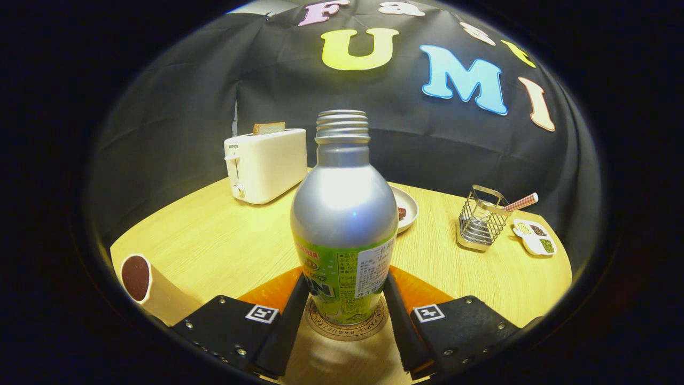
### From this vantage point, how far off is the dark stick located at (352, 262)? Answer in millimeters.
Can't see any dark stick.

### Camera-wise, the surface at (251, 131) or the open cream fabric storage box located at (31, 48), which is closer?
Not in the image.

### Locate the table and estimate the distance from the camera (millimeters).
(224, 240), 253 millimeters

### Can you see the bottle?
Yes.

